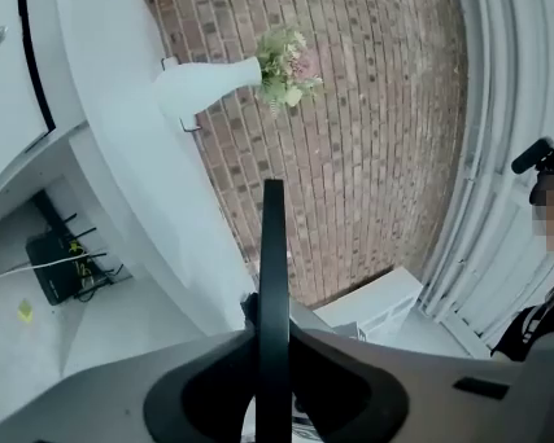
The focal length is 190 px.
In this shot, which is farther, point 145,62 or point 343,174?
point 343,174

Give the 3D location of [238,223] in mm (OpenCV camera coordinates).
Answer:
(-181, 9, 897)

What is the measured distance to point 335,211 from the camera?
1.045m

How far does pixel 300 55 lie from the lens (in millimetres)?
279

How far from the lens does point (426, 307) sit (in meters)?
2.053

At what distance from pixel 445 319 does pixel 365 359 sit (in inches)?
122.47

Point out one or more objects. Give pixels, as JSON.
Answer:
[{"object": "thin black strip", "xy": [271, 298]}]

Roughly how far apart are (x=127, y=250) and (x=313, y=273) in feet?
3.418

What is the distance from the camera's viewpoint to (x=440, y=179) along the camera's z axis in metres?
1.226

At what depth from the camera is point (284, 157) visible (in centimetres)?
81.0

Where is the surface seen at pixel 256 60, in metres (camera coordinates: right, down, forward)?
(-0.039, -0.309, 0.311)

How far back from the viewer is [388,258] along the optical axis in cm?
147.3

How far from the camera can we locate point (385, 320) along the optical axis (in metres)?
1.373

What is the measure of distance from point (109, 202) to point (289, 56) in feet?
1.154

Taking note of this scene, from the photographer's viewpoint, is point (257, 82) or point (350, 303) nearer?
point (257, 82)

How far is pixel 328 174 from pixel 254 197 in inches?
14.72

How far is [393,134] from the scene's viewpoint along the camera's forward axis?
2.987 ft

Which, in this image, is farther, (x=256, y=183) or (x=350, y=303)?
(x=350, y=303)
